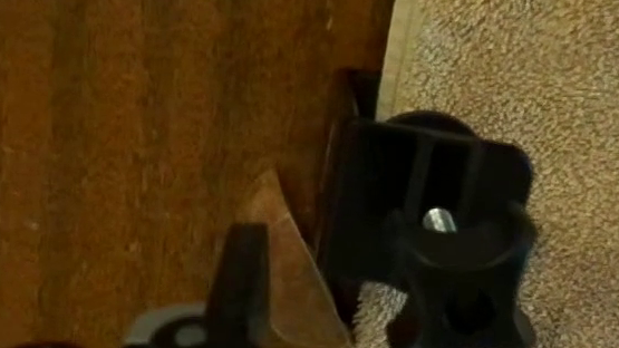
Question: nearer the camera? the knob located at x=463, y=281 or point x=540, y=170
A. the knob located at x=463, y=281
B. point x=540, y=170
Answer: A

Question: How much extra depth does point x=293, y=268 have over point x=428, y=214?
A. 55 mm
B. 31 mm
Answer: A

Question: Now find how far the knob located at x=463, y=281 is from point x=540, y=170.
A. 54 mm
B. 80 mm
Answer: B

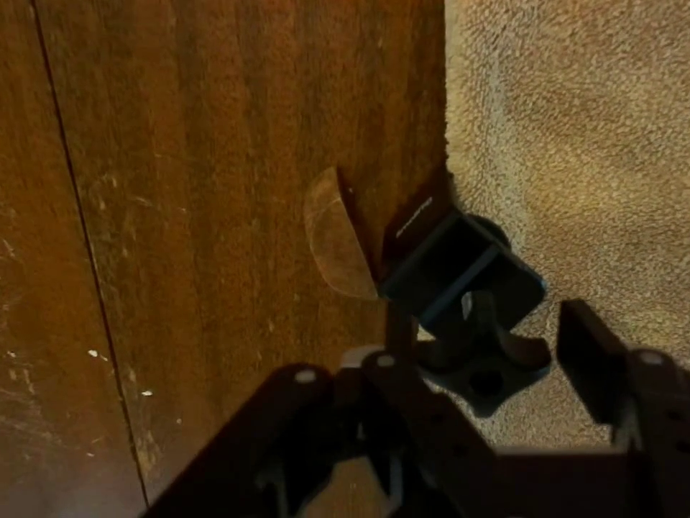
Question: nearer the camera? point x=640, y=299 or the dark brown wooden tabletop located at x=215, y=324
A. the dark brown wooden tabletop located at x=215, y=324
B. point x=640, y=299
Answer: B

Question: How much extra depth does point x=100, y=383 have over point x=547, y=241?
A. 40 mm
B. 76 mm
Answer: B

Question: Now find how far the dark brown wooden tabletop located at x=215, y=324 is from point x=422, y=134.
A. 155 mm
B. 45 mm
C. 83 mm
D. 289 mm
Answer: A

